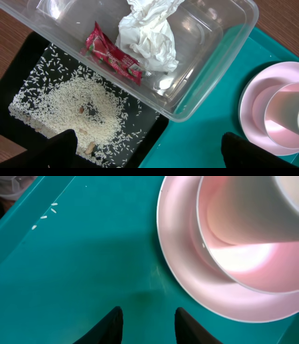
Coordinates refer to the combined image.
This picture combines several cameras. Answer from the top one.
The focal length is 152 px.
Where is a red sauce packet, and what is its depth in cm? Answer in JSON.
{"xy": [114, 53], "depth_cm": 25.9}
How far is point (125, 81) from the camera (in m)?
0.225
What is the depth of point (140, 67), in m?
0.268
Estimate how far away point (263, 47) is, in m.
0.304
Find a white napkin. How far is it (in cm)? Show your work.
Location: (147, 38)
Endpoints: (119, 30), (173, 36)
Span in pixels = sqrt((173 - 119)^2 + (36 - 30)^2) = 54 px
Actual span ≈ 9.4 cm
Distance = focal length * actual span / span in pixels = 152 * 9.4 / 54 = 26.5 cm
